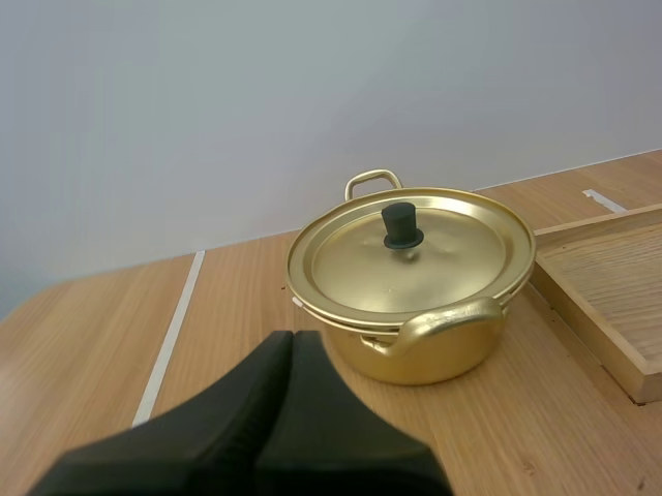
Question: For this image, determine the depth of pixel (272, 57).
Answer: About 38.8 cm

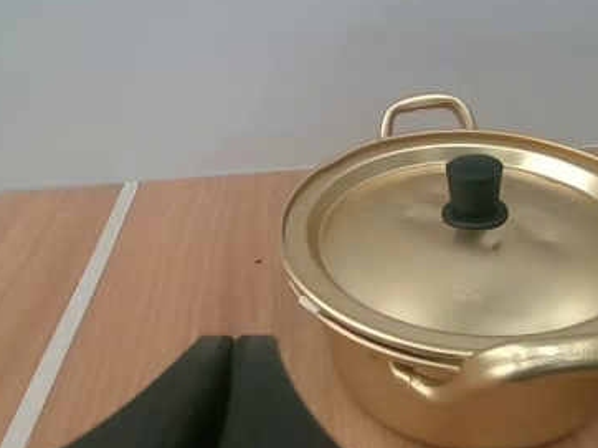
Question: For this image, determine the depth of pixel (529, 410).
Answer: About 23.8 cm

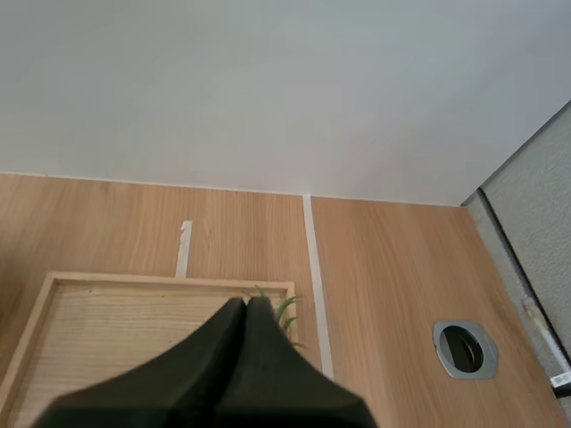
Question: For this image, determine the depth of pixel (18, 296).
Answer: About 35.8 cm

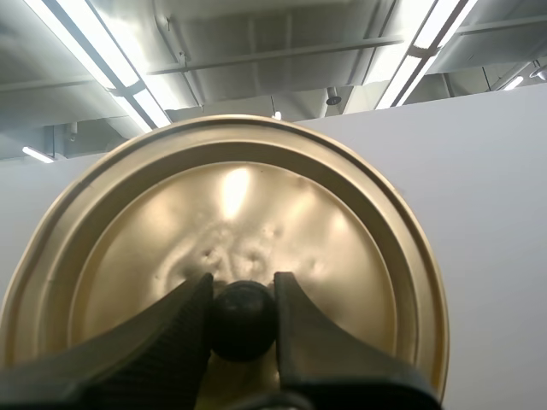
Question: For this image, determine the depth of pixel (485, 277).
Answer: About 40.0 cm

